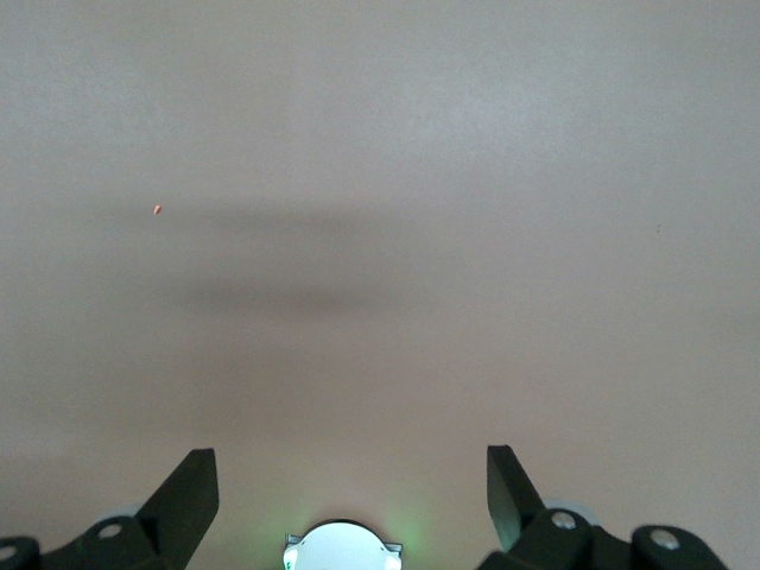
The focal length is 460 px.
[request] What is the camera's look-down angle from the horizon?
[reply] 73°
